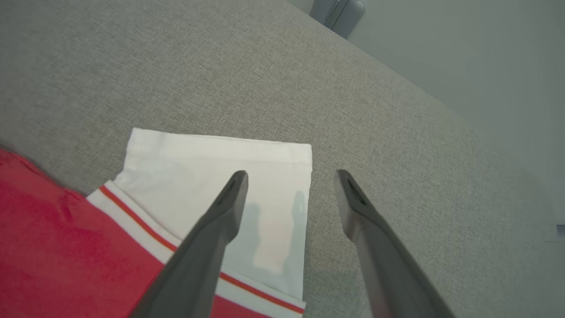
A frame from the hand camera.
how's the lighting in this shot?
fairly dim and soft
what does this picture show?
two dark gripper fingers over a white cloth and a red fabric item with a striped edge, all lying on a grey textured surface.
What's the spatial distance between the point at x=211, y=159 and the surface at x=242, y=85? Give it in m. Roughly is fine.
0.07 meters
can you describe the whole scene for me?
a red piece of fabric with a white band and a red stripe lies at the lower left, next to a flat white piece of cloth. they're on a grey, speckled surface that looks like carpet, with a plain grey area at the upper right. two dark gripper fingers reach in from the bottom.
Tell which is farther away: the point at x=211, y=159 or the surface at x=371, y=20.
the surface at x=371, y=20
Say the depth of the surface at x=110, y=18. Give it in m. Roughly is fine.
0.17 meters
